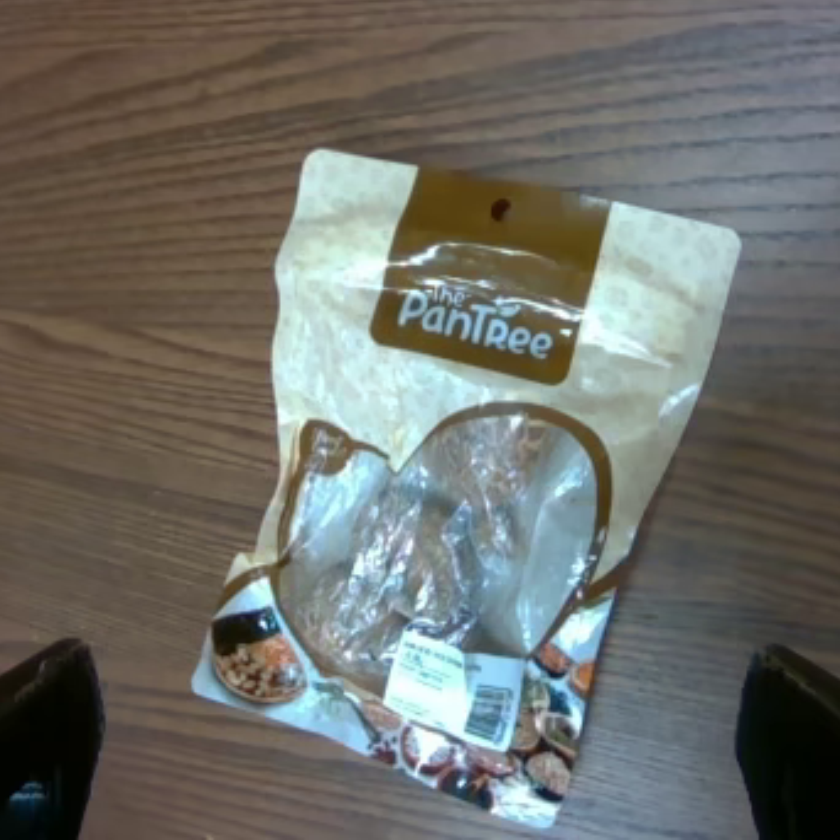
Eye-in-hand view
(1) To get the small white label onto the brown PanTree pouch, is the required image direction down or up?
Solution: up
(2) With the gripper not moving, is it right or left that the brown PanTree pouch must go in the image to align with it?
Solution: left
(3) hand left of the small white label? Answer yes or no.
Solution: yes
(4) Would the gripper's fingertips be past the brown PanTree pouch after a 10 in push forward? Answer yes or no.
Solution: yes
